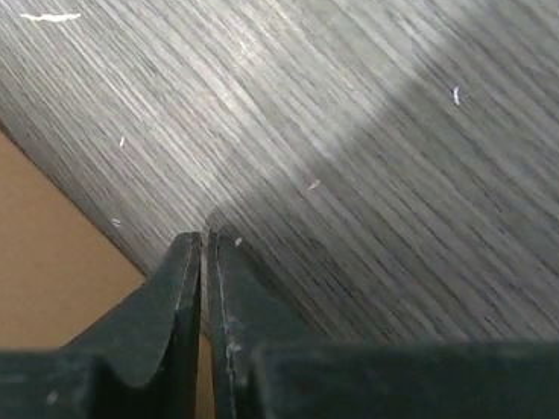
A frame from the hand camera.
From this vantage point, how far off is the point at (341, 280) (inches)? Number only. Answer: 5.4
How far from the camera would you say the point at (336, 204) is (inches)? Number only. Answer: 5.2
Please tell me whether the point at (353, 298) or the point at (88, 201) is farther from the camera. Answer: point at (88, 201)
